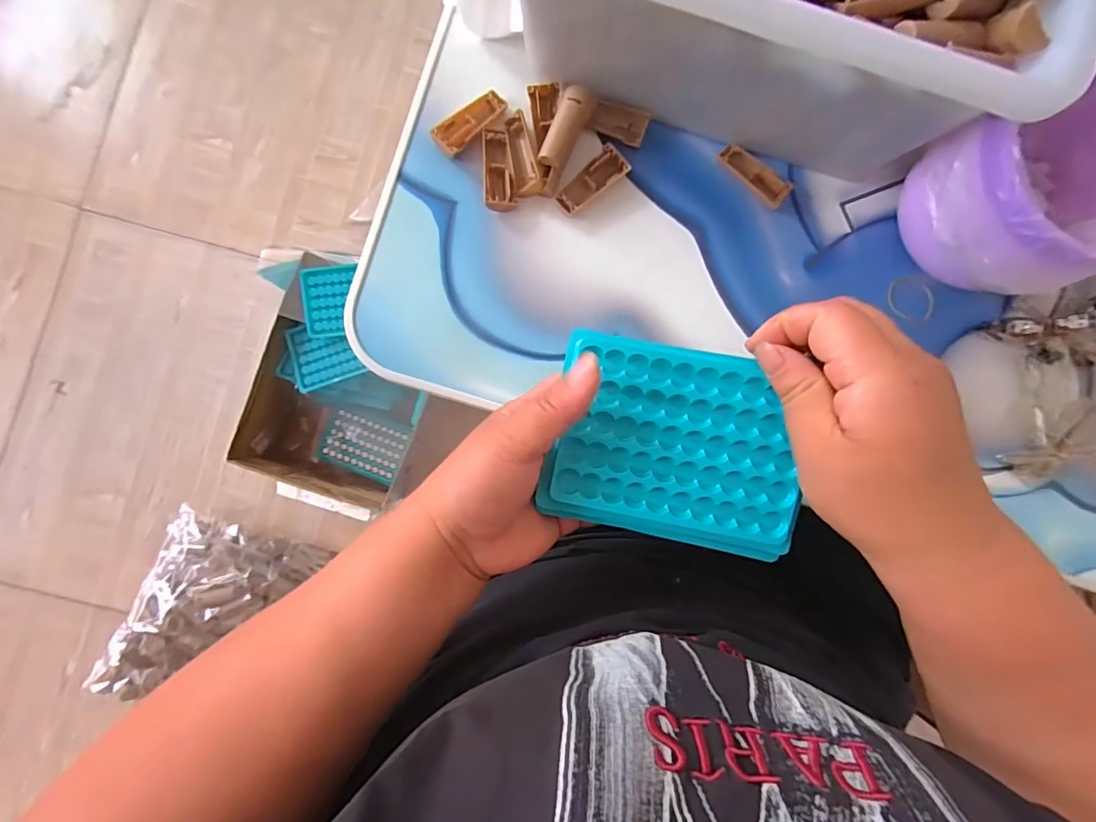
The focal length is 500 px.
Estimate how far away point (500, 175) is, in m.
0.305
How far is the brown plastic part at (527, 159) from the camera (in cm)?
31.0
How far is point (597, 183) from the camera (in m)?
0.307
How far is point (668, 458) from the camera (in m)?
0.236
